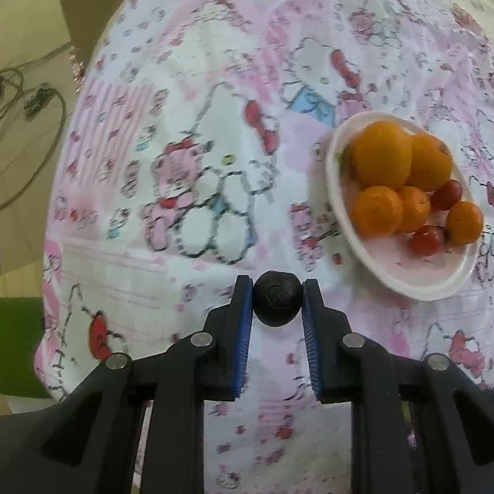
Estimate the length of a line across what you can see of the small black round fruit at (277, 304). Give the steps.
Real size ≈ 2.4 cm
Endpoints: (277, 271), (277, 326)
Size in the image = 326 - 271 = 55 px
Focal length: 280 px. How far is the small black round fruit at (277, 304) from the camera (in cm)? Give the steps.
Distance = focal length * real size / size in the image = 280 * 2.4 / 55 = 12.2 cm
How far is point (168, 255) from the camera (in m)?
0.17
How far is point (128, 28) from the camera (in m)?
0.21
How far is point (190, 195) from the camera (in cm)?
18.6
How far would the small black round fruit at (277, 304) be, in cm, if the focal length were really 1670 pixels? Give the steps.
Distance = focal length * real size / size in the image = 1670 * 2.4 / 55 = 72.9 cm
